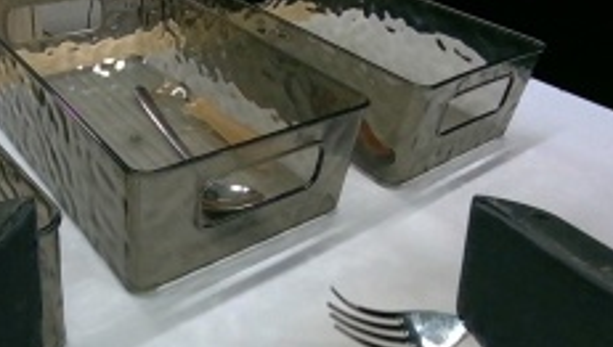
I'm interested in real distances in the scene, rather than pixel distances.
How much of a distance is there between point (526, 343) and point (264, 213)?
230mm

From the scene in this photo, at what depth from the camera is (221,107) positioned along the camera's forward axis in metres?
0.44

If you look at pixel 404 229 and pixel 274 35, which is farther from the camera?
pixel 274 35

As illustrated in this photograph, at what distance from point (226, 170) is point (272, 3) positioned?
1.237 feet

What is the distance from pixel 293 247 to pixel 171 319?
88 millimetres

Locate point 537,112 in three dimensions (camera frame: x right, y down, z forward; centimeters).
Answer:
(19.8, -5.3, 54.6)

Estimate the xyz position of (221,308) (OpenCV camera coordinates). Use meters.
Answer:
(-0.043, 0.068, 0.284)

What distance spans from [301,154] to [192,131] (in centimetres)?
9.7

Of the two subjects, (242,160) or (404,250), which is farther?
(404,250)

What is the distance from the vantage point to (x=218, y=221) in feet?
0.97

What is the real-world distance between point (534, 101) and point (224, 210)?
14.17 inches

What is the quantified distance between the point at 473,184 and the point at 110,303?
0.876 ft

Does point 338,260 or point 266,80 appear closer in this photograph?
point 338,260

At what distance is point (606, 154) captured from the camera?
49.9cm

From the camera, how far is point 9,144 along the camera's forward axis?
36.4cm

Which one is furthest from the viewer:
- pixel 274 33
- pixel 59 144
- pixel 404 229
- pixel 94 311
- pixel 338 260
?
pixel 274 33

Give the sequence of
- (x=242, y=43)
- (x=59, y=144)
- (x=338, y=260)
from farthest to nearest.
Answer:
(x=242, y=43)
(x=338, y=260)
(x=59, y=144)

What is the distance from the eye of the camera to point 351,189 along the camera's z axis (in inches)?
15.49

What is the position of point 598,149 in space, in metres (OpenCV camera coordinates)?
(0.228, -0.018, 0.503)

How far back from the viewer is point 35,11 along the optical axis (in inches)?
16.60

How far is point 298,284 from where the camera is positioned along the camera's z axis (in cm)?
31.0

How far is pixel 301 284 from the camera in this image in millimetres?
310

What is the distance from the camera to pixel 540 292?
9.0cm
